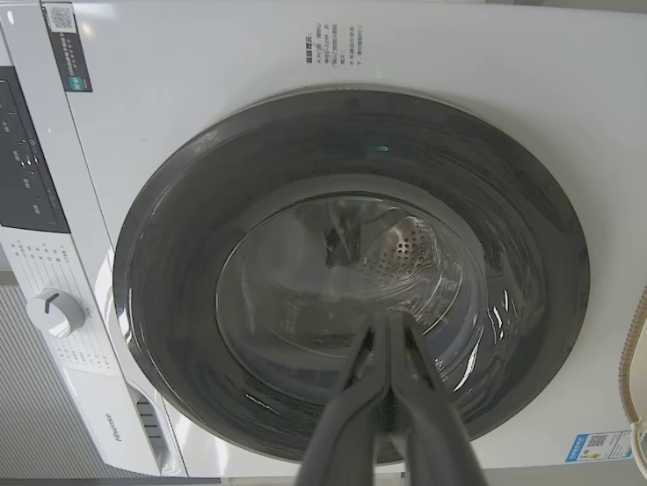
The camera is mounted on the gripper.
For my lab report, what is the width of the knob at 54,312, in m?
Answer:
0.051 metres
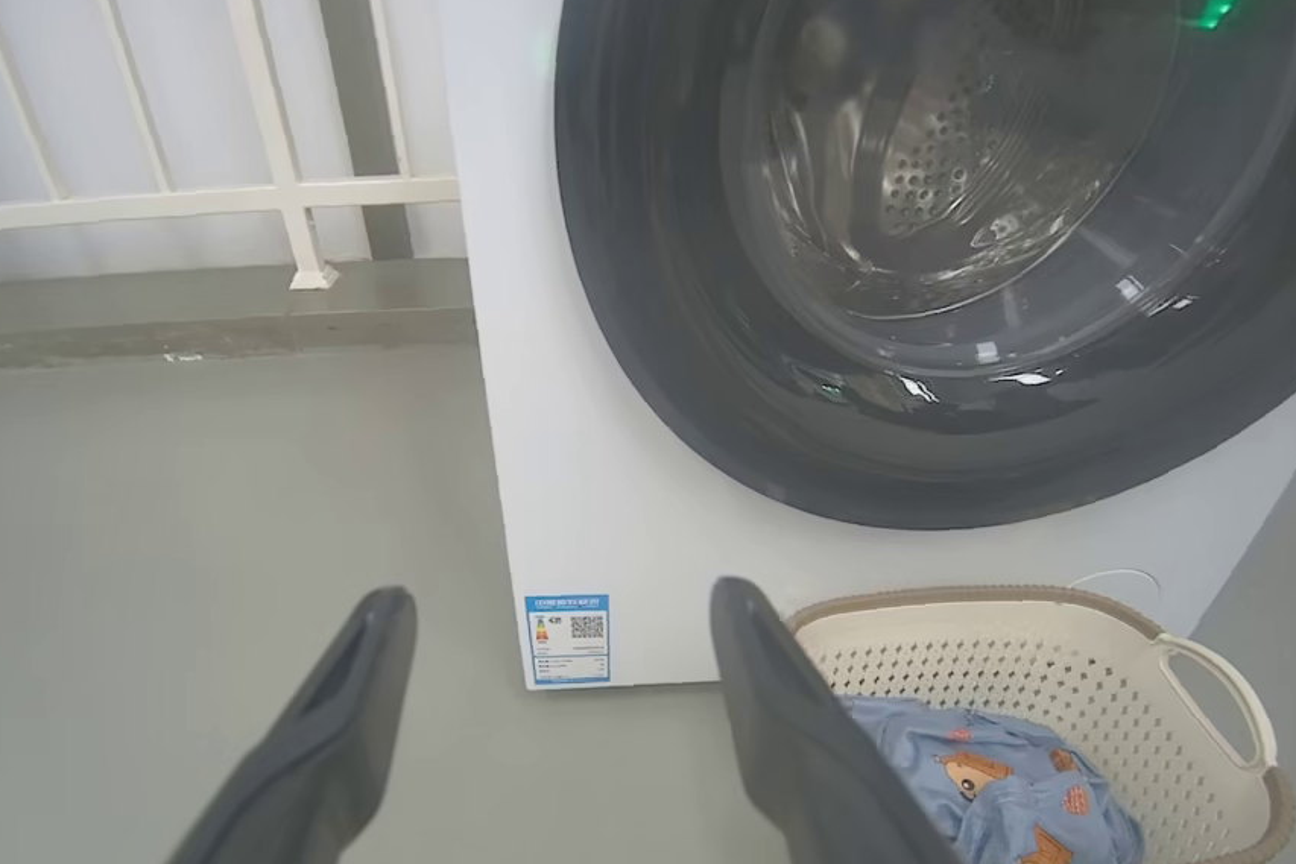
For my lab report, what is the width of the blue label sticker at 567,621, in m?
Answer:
0.059 metres
